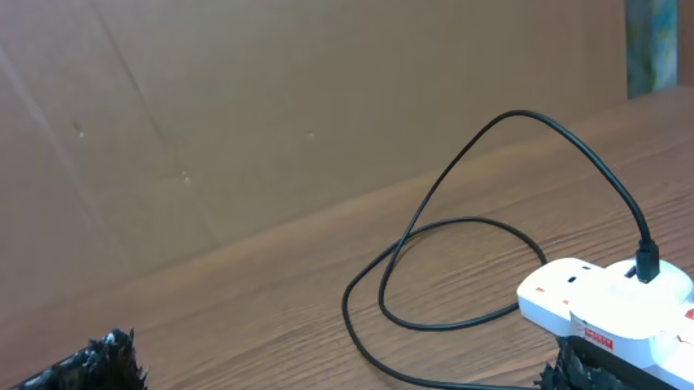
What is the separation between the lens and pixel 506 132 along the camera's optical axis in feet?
2.08

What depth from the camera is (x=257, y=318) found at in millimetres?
449

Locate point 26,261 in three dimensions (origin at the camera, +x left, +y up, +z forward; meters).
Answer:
(0.480, -0.099, 0.630)

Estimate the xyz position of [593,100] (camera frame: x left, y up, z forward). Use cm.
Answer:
(-37.6, 14.4, 63.5)

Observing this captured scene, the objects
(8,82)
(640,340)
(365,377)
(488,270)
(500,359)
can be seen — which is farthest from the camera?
(8,82)

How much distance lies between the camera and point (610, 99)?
0.64 metres

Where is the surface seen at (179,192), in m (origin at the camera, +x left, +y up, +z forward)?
(0.245, 0.004, 0.619)

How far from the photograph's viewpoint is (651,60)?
2.043 feet

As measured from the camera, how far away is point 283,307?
45.1 centimetres

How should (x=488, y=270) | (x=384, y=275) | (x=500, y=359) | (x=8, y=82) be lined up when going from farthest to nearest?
(x=8, y=82) → (x=384, y=275) → (x=488, y=270) → (x=500, y=359)

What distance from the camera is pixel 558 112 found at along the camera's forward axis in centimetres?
63.6

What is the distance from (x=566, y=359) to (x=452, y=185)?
1.636ft

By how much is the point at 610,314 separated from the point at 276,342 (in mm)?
282

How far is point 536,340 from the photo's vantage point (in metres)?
0.31

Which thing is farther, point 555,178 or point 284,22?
point 284,22

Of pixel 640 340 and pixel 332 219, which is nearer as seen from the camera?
pixel 640 340

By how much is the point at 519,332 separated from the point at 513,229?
14.1cm

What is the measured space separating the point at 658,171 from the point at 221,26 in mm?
544

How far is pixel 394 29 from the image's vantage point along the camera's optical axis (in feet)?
1.87

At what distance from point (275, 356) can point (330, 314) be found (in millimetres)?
65

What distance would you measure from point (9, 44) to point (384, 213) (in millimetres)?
520

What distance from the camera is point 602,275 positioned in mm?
270

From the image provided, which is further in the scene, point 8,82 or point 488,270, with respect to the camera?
point 8,82
